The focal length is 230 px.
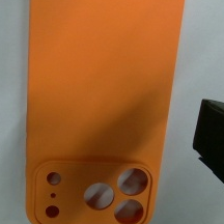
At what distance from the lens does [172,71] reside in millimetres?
122

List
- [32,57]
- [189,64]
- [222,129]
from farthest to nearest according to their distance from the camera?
[189,64] > [32,57] > [222,129]

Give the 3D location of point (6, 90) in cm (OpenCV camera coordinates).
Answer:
(-5.9, -1.2, 11.8)

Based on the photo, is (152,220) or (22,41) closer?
(22,41)

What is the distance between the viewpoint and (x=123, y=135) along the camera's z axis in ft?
0.41

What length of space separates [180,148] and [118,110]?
51 millimetres

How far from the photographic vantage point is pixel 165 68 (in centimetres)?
12.1

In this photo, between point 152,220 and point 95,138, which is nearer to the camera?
point 95,138

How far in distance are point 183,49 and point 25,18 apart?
0.09 metres

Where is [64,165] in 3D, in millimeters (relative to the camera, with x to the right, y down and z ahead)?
(-26, 29, 120)

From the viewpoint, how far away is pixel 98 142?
122mm

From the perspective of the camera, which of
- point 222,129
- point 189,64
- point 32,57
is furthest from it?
point 189,64

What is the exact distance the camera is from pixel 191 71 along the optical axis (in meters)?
0.14

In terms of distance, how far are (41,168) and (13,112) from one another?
3.5 cm

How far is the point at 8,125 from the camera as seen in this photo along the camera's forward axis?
0.12 m

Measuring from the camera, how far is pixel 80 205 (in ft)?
0.41

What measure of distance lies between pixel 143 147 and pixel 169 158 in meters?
0.03

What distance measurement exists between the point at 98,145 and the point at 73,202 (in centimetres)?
3.6

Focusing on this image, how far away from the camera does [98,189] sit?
130 millimetres

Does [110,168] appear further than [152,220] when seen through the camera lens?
No

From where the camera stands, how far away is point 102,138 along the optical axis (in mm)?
122

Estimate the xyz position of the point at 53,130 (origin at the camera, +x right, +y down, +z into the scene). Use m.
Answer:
(-0.031, 0.010, 0.116)

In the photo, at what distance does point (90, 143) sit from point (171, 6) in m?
0.08
